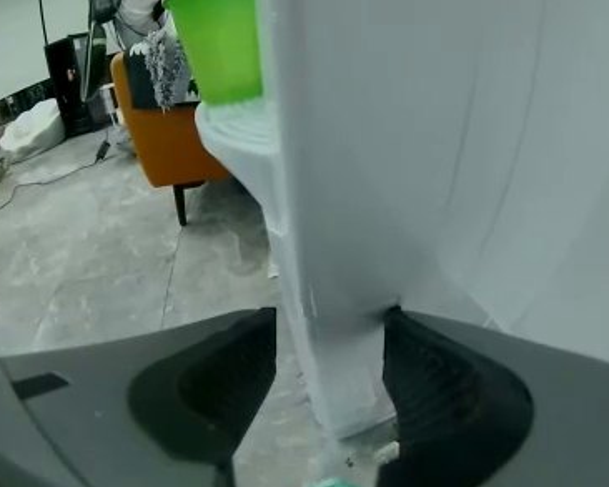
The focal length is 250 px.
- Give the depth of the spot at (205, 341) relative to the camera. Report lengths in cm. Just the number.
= 7.1
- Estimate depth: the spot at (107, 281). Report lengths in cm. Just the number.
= 64.0
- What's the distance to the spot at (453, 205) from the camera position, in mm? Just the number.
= 75
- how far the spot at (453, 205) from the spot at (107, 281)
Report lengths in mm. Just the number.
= 844
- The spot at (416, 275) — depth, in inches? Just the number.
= 4.0
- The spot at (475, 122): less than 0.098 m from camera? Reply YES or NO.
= YES
